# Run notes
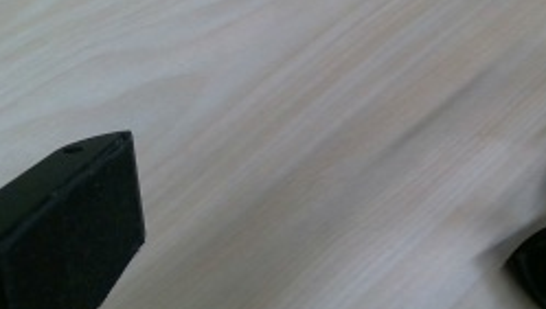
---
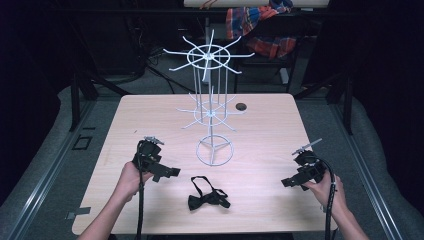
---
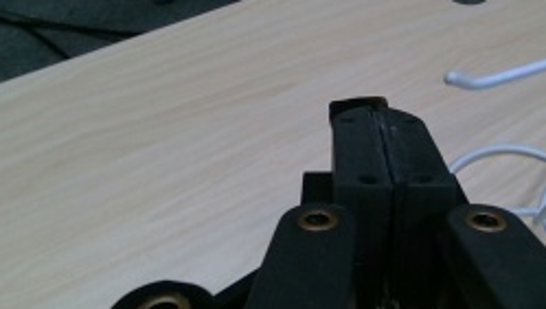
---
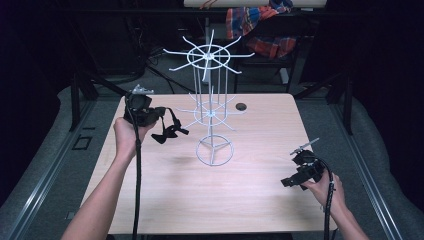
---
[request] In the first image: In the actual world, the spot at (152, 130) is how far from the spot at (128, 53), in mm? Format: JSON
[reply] {"value_mm": 32}
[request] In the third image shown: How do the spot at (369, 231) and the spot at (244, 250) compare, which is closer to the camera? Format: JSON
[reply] {"value": "spot at (369, 231)"}
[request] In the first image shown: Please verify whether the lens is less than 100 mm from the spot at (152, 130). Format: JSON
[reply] {"value": false}
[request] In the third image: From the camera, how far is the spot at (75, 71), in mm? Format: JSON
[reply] {"value_mm": 435}
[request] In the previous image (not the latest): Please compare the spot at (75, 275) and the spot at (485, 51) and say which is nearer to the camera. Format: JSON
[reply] {"value": "spot at (75, 275)"}
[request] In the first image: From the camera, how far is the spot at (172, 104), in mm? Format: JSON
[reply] {"value_mm": 188}
